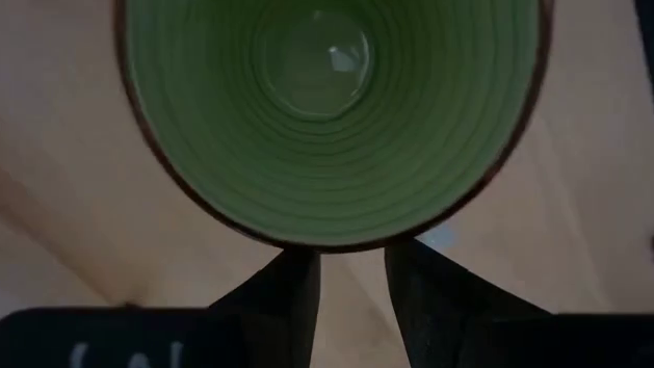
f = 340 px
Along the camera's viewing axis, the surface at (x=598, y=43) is 179mm out.
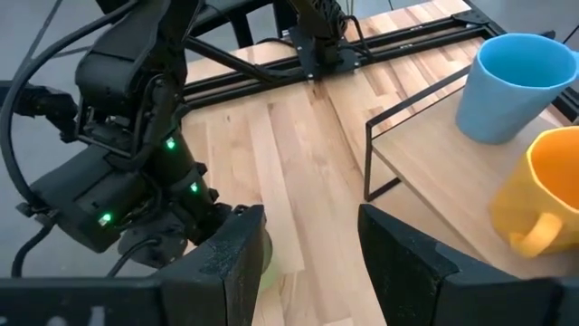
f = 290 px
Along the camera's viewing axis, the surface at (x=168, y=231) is 292mm out.
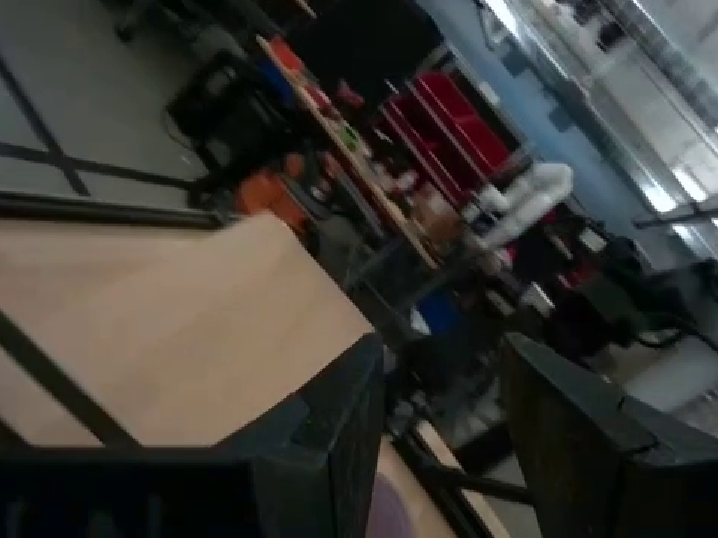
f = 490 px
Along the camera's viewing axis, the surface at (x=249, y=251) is 480mm out.
